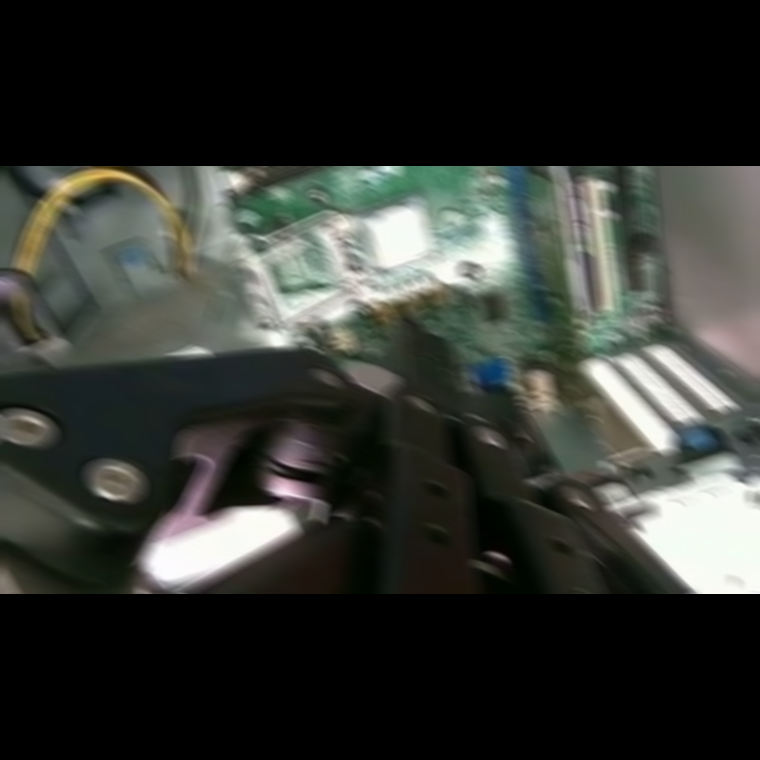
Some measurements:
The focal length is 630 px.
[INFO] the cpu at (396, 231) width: 3.4 centimetres
